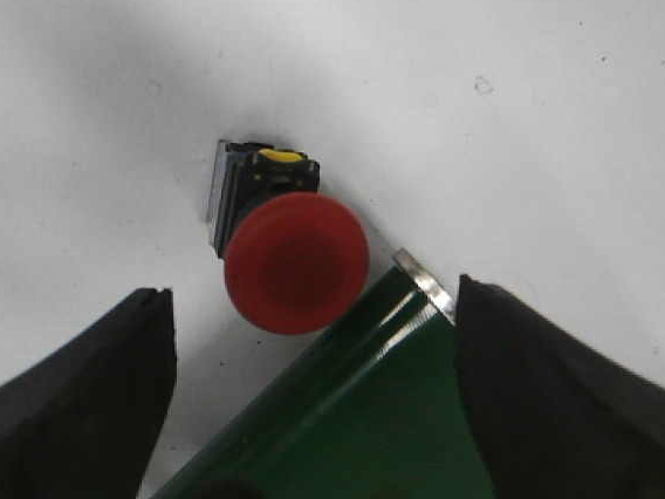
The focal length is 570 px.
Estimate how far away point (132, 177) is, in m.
0.204
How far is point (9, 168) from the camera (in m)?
0.192
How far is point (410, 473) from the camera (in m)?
0.185
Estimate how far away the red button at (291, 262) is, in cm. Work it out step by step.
True span ~ 3.8 cm
Opposite edges: (225, 262), (368, 262)
Apparent span = 368 - 225 = 143 px
Depth = focal length * true span / apparent span = 570 * 3.8 / 143 = 15.1 cm
